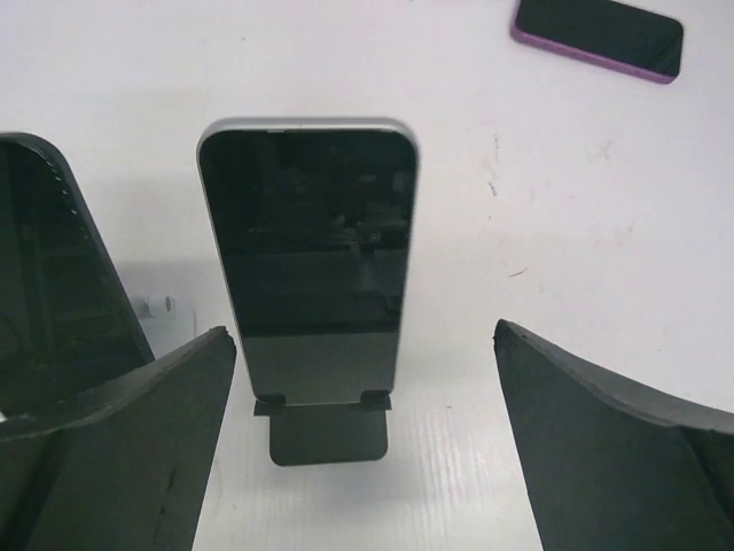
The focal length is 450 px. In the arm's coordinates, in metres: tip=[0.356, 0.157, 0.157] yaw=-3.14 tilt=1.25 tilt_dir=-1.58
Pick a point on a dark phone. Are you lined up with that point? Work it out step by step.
Dark phone: pixel (625, 39)
Where the gripper would land if lowered straight down: (361, 369)
Offset right in the picture ≈ 0.229 m
Offset up in the picture ≈ 0.299 m
Picture right, in the arm's axes = (cos(yaw), sin(yaw)) = (cos(-3.14), sin(-3.14)) = (-1.000, -0.002)
Picture up, in the arm's axes = (-sin(yaw), cos(yaw)) = (0.002, -1.000)
Move = offset right * picture right + offset up * picture up = 0.229 * (-1.000, -0.002) + 0.299 * (0.002, -1.000) = (-0.228, -0.299) m
New position = tip + move = (0.356, 0.157) + (-0.228, -0.299) = (0.128, -0.142) m
Length of the move = sqrt((-0.228)^2 + (-0.299)^2) = 0.376 m
Lined up (within 0.02 m)? 0.376 >= 0.02, so no
